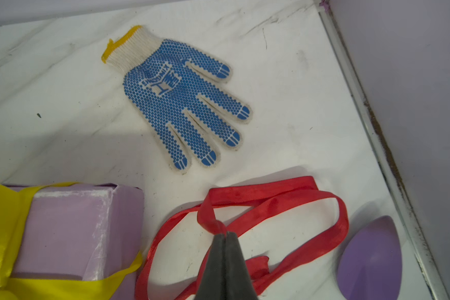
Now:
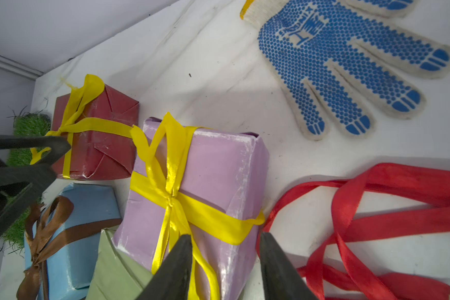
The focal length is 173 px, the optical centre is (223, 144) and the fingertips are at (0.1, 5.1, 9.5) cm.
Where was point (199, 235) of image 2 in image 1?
out of view
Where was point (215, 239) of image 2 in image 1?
out of view
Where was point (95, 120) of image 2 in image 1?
out of view
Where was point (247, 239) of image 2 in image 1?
[116, 293]
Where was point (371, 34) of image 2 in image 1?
[209, 92]
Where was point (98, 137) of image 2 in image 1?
out of view
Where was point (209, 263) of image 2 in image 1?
out of view
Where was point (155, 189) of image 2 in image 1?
out of view
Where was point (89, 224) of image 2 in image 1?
out of view
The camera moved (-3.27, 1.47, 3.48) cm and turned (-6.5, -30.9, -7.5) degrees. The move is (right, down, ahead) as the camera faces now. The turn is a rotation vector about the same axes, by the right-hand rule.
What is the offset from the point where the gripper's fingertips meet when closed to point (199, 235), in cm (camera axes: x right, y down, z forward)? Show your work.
Match in image 1: out of view, so can't triangulate
Depth ≈ 14.4 cm
Right of the camera ≈ -2.0 cm
Down from the camera ≈ 7.0 cm
From the fingertips = (right, down, depth) - fingertips = (-2.0, 7.0, 14.4) - (0.1, 5.1, 9.5) = (-2.1, 1.9, 4.9) cm
Is that point where the fingertips would close? no
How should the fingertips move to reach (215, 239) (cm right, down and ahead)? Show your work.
Match in image 1: out of view, so can't triangulate
Depth ≈ 13.7 cm
Right of the camera ≈ -0.6 cm
Down from the camera ≈ 7.0 cm
From the fingertips = (right, down, depth) - fingertips = (-0.6, 7.0, 13.7) - (0.1, 5.1, 9.5) = (-0.7, 1.9, 4.2) cm
Is that point where the fingertips would close? no
